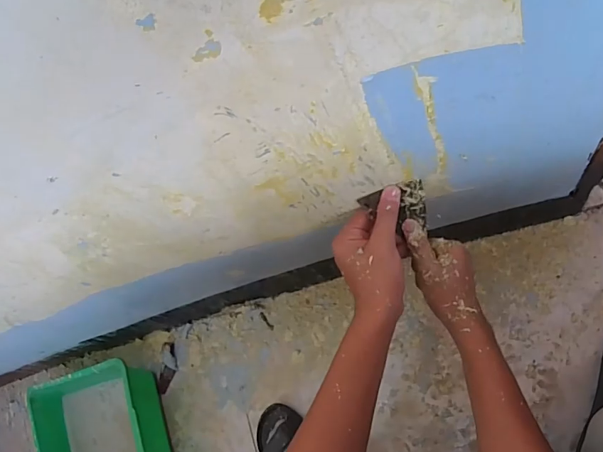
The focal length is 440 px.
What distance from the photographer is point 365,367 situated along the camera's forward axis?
40.2cm

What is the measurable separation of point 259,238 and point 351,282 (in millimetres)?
134

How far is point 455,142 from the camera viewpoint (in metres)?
0.385

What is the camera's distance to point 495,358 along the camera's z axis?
418 mm

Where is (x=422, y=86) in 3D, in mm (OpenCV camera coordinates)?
(82, -104, 301)

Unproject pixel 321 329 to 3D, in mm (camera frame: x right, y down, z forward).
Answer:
(33, 174, 728)

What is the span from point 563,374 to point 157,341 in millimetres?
781

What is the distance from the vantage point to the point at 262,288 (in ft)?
2.403

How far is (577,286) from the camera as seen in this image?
59.4cm

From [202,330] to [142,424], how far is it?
8.51 inches

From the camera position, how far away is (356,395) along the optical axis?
15.34 inches

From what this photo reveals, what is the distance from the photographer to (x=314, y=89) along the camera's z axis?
0.964 feet

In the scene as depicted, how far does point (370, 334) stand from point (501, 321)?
330 mm

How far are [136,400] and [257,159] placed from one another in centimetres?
57.0

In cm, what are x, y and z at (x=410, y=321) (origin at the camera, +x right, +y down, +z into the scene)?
(17.5, 15.4, 68.0)

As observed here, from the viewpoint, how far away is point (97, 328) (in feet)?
2.448

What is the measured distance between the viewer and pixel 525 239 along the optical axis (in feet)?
2.127
